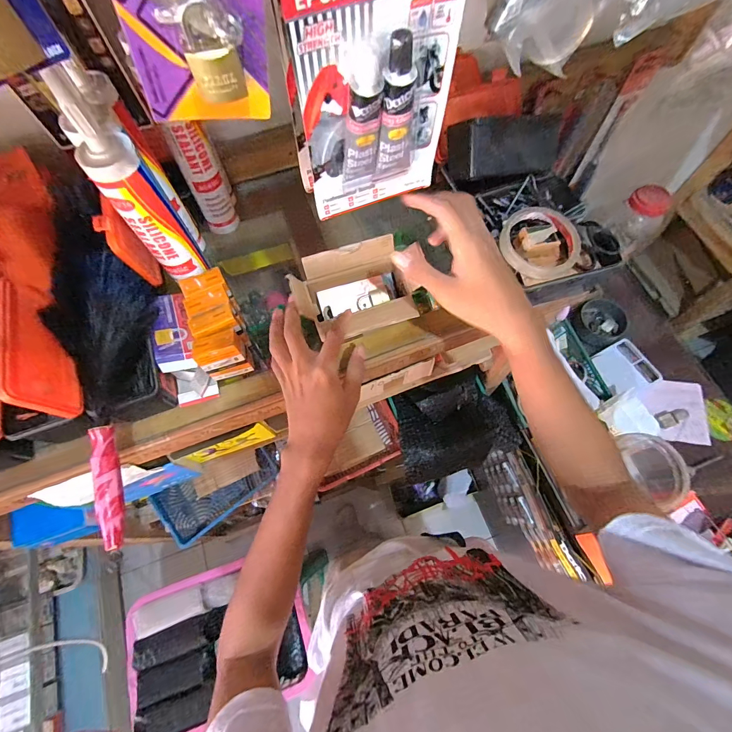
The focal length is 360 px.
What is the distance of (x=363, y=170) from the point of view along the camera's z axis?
0.256 m

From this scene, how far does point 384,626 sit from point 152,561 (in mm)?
1406

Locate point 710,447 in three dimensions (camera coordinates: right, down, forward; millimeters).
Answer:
(833, 201, 846)

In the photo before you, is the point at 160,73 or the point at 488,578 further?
the point at 488,578

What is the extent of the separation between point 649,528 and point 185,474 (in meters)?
0.678

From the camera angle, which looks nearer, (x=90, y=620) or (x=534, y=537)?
(x=534, y=537)

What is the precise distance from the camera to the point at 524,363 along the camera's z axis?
356 mm

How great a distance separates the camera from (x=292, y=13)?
173mm

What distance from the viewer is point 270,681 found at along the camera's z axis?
35.1 cm

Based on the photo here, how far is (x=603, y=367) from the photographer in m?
0.916

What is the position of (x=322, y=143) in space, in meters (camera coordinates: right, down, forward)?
(-0.027, -0.139, 0.234)

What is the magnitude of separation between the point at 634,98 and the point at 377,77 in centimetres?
83.2

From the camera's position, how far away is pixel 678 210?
118.1 centimetres

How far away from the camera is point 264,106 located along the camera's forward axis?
0.188 meters

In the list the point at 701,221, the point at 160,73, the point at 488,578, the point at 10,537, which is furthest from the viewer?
the point at 701,221

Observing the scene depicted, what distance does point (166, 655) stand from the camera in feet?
2.656

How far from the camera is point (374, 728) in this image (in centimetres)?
23.0

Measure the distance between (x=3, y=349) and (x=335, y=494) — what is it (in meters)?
1.205

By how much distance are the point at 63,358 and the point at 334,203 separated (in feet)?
1.125

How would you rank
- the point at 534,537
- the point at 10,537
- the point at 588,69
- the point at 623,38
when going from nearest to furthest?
the point at 623,38 → the point at 10,537 → the point at 588,69 → the point at 534,537

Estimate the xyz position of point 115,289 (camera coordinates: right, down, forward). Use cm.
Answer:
(-28.1, -8.4, 41.0)

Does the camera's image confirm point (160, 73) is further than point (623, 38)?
No

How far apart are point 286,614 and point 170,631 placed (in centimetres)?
69.2
